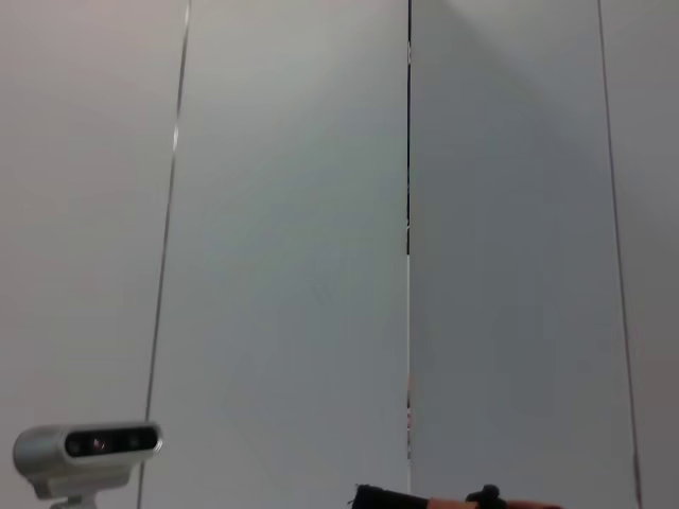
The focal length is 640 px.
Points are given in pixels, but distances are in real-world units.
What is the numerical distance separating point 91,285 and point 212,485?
294mm

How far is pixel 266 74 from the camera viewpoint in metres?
0.955

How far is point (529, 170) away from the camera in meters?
0.874

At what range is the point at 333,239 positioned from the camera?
962 millimetres

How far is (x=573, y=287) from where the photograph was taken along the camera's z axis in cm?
80.0

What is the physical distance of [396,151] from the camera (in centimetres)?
104.2

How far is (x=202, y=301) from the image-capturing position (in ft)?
2.801

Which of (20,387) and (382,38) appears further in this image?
(382,38)

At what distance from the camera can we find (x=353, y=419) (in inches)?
36.62

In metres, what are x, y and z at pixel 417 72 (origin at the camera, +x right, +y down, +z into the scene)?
(0.117, -0.304, 1.069)

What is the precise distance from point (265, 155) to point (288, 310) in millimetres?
227

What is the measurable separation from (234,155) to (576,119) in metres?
0.461

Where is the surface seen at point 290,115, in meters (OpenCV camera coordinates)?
(-0.085, -0.211, 0.963)

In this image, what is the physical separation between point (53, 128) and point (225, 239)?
0.820 ft

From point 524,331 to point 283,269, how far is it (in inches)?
13.39

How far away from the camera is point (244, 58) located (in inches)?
37.07

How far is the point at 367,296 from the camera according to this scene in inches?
38.30

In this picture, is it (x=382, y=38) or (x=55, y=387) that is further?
(x=382, y=38)

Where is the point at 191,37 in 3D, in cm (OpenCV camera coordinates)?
(-21.7, -30.6, 90.7)

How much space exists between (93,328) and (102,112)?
0.901ft
